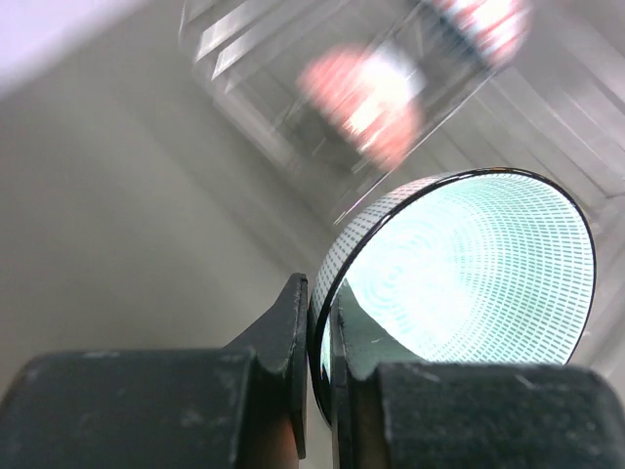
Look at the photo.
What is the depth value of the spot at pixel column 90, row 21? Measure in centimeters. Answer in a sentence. The camera depth at the spot at pixel column 90, row 21 is 37.9 centimetres.
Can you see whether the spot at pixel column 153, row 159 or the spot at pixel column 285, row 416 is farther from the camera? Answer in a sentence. As for the spot at pixel column 153, row 159 and the spot at pixel column 285, row 416, the farther away is the spot at pixel column 153, row 159.
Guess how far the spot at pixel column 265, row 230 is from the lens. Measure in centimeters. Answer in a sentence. From the viewpoint of this photo, the spot at pixel column 265, row 230 is 36.5 centimetres away.
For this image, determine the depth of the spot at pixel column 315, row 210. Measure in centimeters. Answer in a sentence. From where the picture was taken, the spot at pixel column 315, row 210 is about 37.5 centimetres away.
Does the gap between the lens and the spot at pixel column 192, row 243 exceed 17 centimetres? yes
